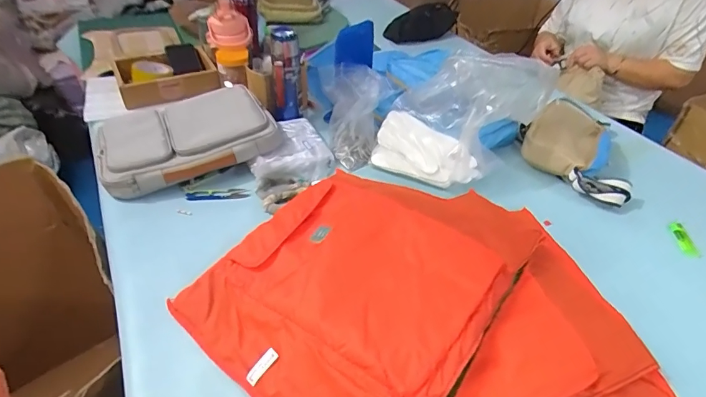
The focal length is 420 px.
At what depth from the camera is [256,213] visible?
2.587 ft

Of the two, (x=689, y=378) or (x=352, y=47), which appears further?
(x=352, y=47)

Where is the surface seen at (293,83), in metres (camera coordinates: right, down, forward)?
(-0.125, -0.242, 0.890)

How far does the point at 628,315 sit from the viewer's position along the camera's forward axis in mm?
674

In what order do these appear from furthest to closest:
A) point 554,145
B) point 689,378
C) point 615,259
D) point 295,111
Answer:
point 295,111, point 554,145, point 615,259, point 689,378

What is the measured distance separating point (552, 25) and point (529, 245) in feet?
3.749

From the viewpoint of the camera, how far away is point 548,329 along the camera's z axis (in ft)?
1.859

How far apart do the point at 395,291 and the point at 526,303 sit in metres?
0.183

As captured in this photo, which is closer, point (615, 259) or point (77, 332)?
point (615, 259)

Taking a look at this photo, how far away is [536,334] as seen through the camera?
0.554m

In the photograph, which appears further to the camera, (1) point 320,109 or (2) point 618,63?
(2) point 618,63

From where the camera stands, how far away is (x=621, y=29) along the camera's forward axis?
1.215 meters

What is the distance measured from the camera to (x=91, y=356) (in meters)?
1.153

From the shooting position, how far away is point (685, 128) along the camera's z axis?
47.03 inches

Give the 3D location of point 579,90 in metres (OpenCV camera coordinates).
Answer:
(0.669, -0.317, 1.247)

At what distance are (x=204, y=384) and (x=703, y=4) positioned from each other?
1.460 metres

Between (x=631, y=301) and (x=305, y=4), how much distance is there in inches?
44.21

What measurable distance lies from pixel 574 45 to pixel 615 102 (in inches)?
8.54

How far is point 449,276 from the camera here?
0.577 m

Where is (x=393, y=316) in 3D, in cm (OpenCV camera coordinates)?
(5.1, 14.9, 53.4)

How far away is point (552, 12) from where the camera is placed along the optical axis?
146.3 centimetres

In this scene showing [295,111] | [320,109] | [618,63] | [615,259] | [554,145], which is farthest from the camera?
[618,63]

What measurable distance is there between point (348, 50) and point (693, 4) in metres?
0.921
